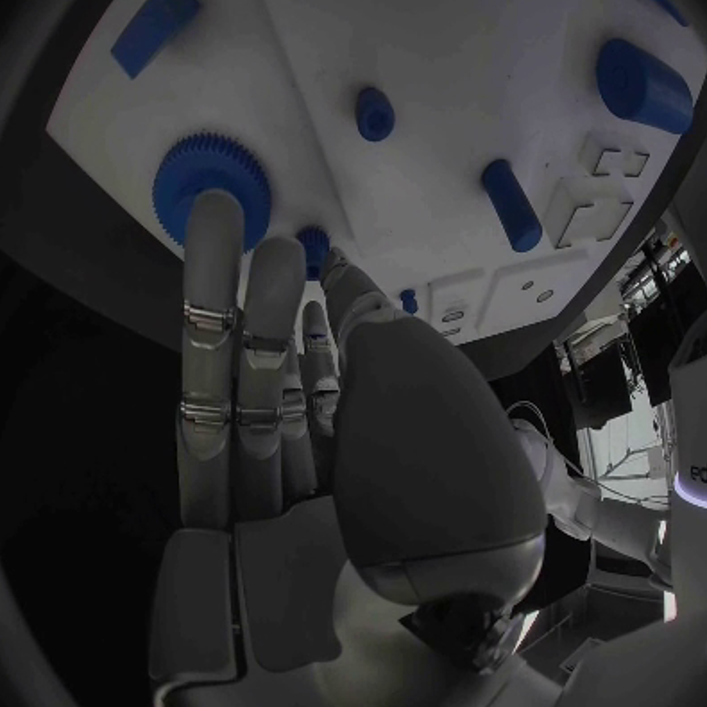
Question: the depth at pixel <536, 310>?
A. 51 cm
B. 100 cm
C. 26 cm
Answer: C

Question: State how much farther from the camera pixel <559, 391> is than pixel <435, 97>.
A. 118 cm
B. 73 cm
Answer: A

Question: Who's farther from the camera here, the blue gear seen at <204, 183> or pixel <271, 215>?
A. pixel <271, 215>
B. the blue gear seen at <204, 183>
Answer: A

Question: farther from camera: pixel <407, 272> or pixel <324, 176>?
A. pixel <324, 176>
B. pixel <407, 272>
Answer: B

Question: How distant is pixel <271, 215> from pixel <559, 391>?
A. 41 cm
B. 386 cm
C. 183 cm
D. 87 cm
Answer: C

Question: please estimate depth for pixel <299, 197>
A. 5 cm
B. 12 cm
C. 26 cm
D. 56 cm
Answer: B

